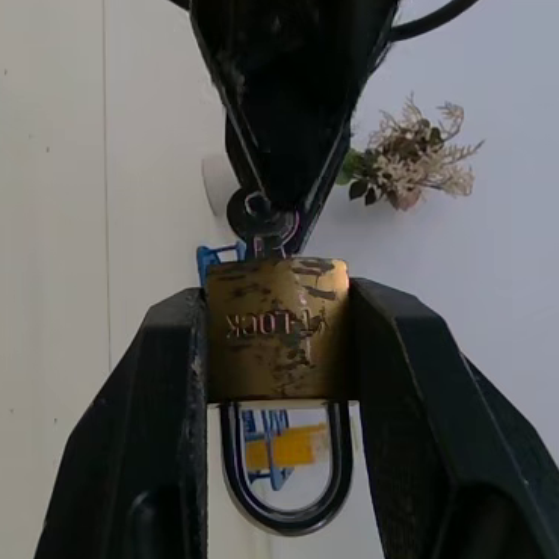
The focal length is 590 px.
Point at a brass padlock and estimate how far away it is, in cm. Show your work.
Position in the image: (278, 328)
Opposite edges: (276, 257), (278, 399)
Apparent size = sqrt((278 - 276)^2 + (399 - 257)^2) = 142 px
Real size: about 2.3 cm
Distance = focal length * real size / apparent size = 590 * 2.3 / 142 = 9.6 cm
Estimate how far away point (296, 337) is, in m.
0.094
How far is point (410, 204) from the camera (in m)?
0.721
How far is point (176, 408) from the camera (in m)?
0.068
